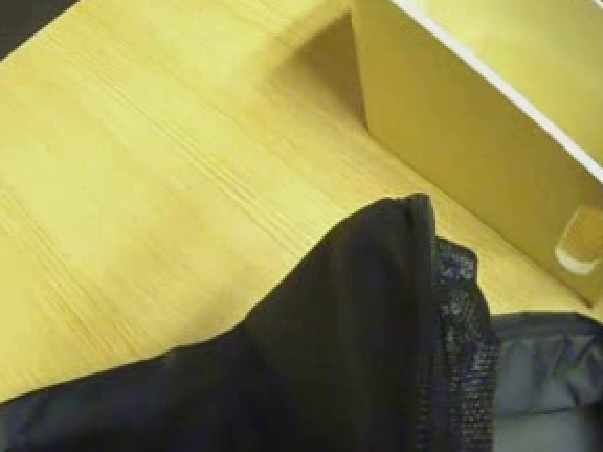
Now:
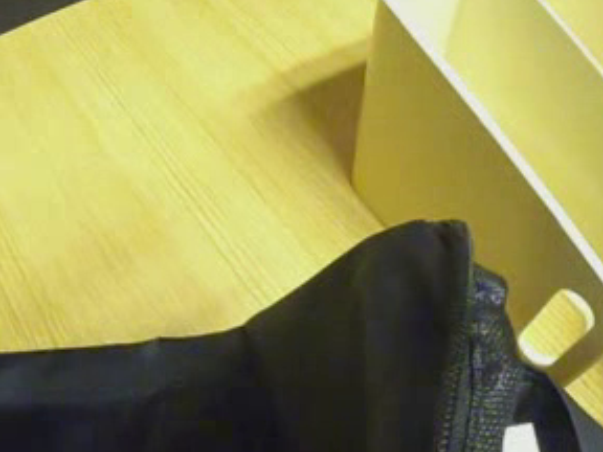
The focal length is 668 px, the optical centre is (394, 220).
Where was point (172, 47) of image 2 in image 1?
[164, 35]
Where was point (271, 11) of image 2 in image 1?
out of view
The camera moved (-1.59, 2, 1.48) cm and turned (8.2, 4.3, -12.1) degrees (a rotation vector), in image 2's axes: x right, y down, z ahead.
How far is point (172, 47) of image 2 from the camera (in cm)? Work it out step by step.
Match in image 1: (164, 35)
Lens distortion: too large to triangulate
Estimated depth ~ 51.5 cm
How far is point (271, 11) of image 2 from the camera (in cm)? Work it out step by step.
Match in image 1: out of view, so can't triangulate
Estimated depth ~ 55.3 cm
